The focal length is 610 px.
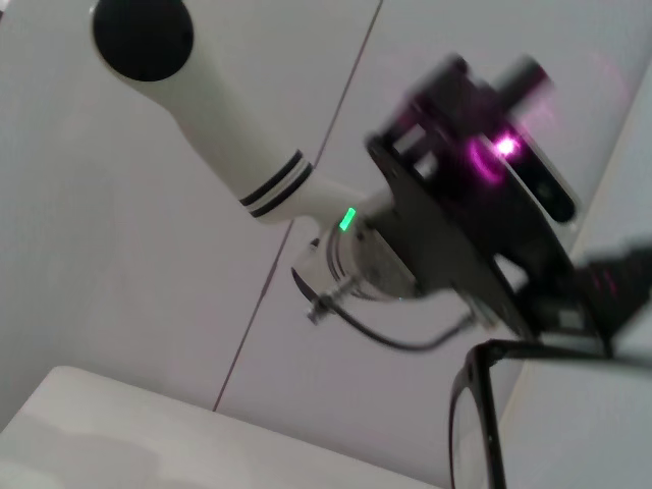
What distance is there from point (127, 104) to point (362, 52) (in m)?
0.27

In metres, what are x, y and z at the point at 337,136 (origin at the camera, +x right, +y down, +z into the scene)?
(0.006, -0.129, 0.724)

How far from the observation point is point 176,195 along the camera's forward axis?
2.263 ft

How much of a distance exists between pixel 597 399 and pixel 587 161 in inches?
11.91

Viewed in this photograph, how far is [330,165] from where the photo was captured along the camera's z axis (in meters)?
0.73

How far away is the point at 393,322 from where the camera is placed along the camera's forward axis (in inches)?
30.69

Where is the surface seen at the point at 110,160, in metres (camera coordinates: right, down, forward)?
(-0.239, -0.092, 0.669)

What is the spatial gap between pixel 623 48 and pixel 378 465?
0.62m

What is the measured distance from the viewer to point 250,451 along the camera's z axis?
0.66 metres

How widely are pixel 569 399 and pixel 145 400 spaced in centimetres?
49.6

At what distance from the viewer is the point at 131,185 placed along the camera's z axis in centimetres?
67.8

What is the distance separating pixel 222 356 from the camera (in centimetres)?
73.1

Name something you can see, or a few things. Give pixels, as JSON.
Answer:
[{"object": "glasses", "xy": [480, 408]}]

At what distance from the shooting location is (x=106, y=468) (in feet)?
1.66

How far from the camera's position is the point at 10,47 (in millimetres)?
631
